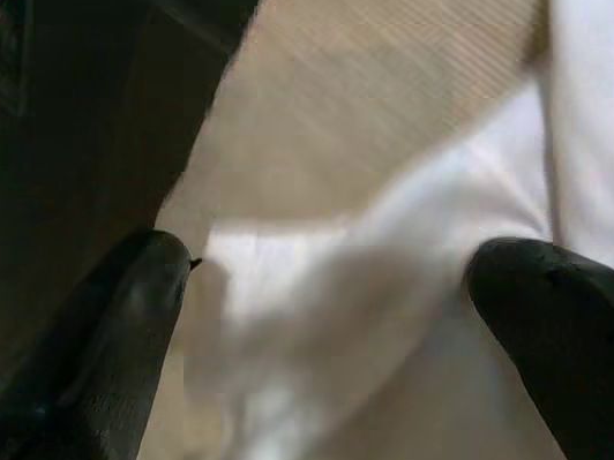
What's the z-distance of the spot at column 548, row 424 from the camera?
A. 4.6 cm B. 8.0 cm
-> B
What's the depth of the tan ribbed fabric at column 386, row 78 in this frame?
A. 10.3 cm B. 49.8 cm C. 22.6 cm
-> A
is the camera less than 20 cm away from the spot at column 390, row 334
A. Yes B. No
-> A
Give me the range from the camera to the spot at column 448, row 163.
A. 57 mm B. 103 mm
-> B
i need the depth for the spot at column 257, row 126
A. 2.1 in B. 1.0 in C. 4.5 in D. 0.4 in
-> C
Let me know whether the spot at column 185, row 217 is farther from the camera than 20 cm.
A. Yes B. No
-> B
